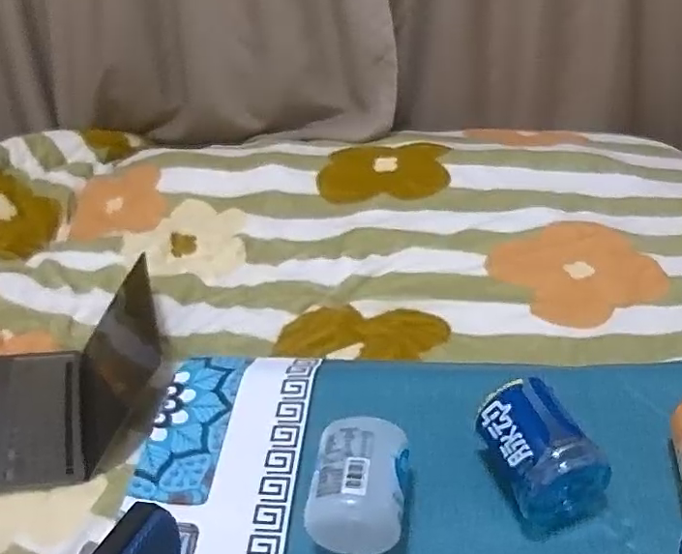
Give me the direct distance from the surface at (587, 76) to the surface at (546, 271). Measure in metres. They're about 0.768m apart.
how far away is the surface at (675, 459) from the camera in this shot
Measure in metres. The depth is 0.375m.
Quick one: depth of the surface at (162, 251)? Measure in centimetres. The camera is 104.8cm from the surface at (162, 251).
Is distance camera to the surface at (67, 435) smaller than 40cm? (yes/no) No
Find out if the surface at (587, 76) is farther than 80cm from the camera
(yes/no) Yes
